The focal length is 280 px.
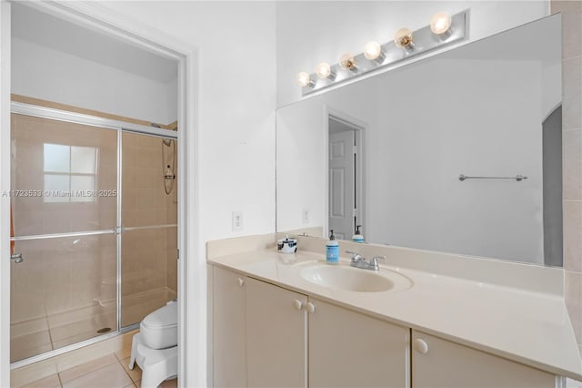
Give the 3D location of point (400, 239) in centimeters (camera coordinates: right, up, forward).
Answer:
(55, -23, 141)

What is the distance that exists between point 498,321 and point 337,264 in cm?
76

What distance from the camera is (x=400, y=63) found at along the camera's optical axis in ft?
4.53

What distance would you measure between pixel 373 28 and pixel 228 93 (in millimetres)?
870

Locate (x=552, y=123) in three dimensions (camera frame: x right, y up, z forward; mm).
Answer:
(948, 256, 1015)

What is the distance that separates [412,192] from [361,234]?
1.16 feet

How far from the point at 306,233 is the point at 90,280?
2.04 meters

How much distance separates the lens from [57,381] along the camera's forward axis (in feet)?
5.98

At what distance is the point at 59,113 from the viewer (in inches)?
87.4

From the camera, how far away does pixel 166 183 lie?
3018 mm

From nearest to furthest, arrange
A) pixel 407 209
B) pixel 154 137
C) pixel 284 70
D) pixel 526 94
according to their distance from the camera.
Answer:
pixel 526 94 < pixel 407 209 < pixel 284 70 < pixel 154 137

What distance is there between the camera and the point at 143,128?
2.72 meters

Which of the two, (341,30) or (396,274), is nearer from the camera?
(396,274)

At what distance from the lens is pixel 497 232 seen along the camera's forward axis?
1.14 metres

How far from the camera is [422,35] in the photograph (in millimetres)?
1290

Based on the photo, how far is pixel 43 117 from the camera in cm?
216

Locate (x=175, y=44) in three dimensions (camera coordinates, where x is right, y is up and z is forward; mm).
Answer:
(-599, 773, 1445)

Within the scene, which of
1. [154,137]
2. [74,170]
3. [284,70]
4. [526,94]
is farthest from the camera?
[154,137]

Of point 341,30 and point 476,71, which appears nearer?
point 476,71

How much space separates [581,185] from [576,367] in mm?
669

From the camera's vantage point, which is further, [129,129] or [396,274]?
[129,129]

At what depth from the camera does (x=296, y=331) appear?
1.11 m

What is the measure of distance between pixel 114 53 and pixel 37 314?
7.04 feet
